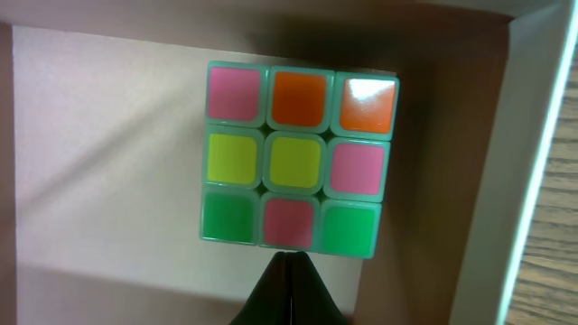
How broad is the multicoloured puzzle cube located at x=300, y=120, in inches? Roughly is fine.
2 in

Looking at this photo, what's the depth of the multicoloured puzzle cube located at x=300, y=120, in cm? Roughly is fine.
8 cm

